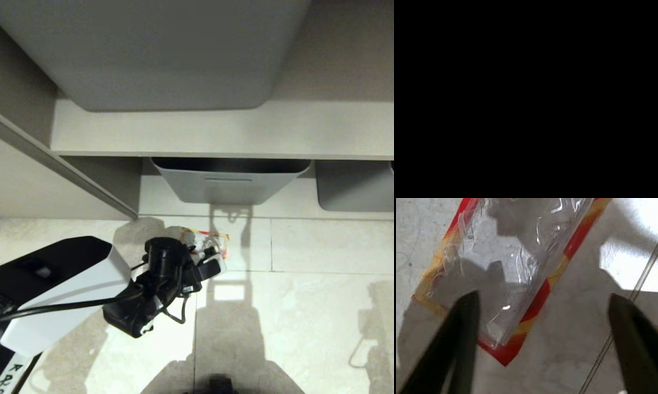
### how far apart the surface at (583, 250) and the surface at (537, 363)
About 6.6cm.

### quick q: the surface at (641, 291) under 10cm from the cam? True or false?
False.

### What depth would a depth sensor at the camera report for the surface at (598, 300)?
About 17.7cm.

